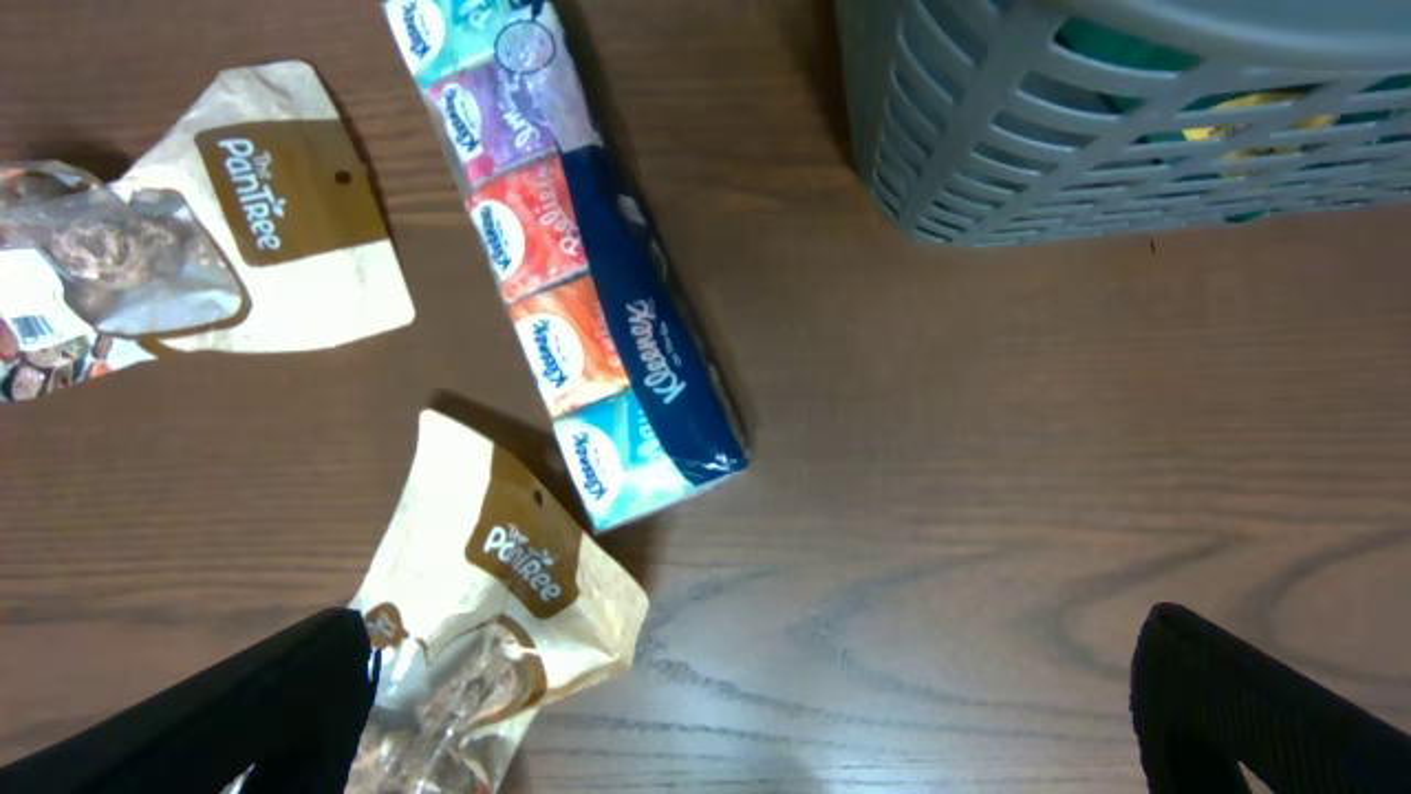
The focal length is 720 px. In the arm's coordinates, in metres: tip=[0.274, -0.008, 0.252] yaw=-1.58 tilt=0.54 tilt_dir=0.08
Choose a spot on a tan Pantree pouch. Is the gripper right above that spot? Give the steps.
Tan Pantree pouch: pixel (501, 607)
Where the gripper would land: (733, 508)
Gap right in the picture ~ -0.107 m
Gap up in the picture ~ -0.046 m
Picture right, in the arm's axes = (cos(yaw), sin(yaw)) = (cos(-1.58), sin(-1.58)) = (-0.009, -1.000)
Picture up, in the arm's axes = (-sin(yaw), cos(yaw)) = (1.000, -0.009)
Move = gap right * picture right + gap up * picture up = -0.107 * (-0.009, -1.000) + (-0.046) * (1.000, -0.009) = (-0.045, 0.107) m
New position = tip + move = (0.274, -0.008) + (-0.045, 0.107) = (0.229, 0.099) m
Distance to move = sqrt((-0.045)**2 + 0.107**2) = 0.116 m
Lined up (within 0.02 m)? 0.116 >= 0.02, so no
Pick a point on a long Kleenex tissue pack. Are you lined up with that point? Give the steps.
Long Kleenex tissue pack: pixel (614, 351)
Where the gripper would land: (733, 508)
Gap right in the picture ~ -0.051 m
Gap up in the picture ~ 0.069 m
Picture right, in the arm's axes = (cos(yaw), sin(yaw)) = (cos(-1.58), sin(-1.58)) = (-0.009, -1.000)
Picture up, in the arm's axes = (-sin(yaw), cos(yaw)) = (1.000, -0.009)
Move = gap right * picture right + gap up * picture up = -0.051 * (-0.009, -1.000) + 0.069 * (1.000, -0.009) = (0.069, 0.050) m
New position = tip + move = (0.274, -0.008) + (0.069, 0.050) = (0.343, 0.042) m
Distance to move = sqrt(0.069**2 + 0.050**2) = 0.085 m
Lined up (within 0.02 m)? 0.085 >= 0.02, so no
